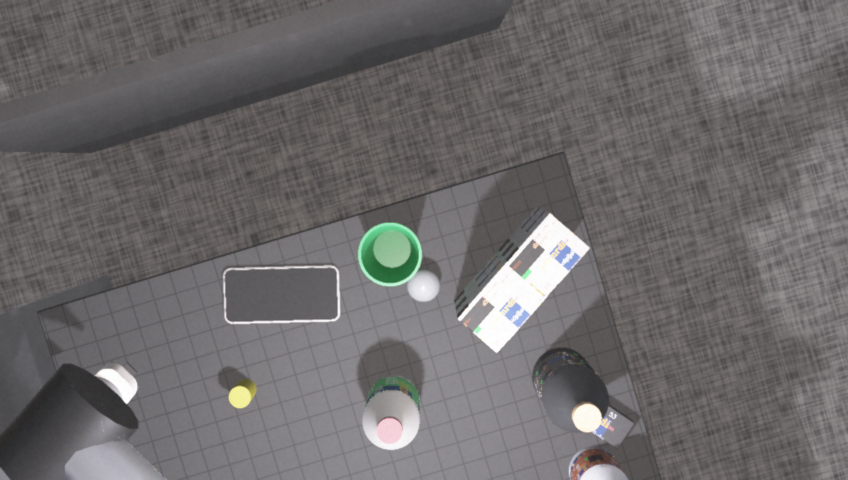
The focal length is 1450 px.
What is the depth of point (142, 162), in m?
2.49
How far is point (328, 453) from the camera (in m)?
1.88
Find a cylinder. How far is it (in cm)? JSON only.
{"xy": [242, 393], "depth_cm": 181.3}
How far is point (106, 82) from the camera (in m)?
1.62
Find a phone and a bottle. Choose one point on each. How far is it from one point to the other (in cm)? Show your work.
Phone: pixel (281, 294), depth: about 186.1 cm
Bottle: pixel (392, 412), depth: about 169.6 cm
Difference across the image: about 19.6 cm
Depth difference = 186.1 - 169.6 = 16.5 cm
Straight-line distance = sqrt(difference across the image^2 + depth difference^2) = sqrt(19.6^2 + 16.5^2) = 25.6 cm
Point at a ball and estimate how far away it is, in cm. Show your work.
Location: (423, 285)
Opposite edges: (413, 297), (435, 273)
Size in the image = sqrt((435 - 413)^2 + (297 - 273)^2) = 33 px
Physical size: about 4.0 cm
Distance = focal length * physical size / size in the image = 1450 * 4.0 / 33 = 175.8 cm
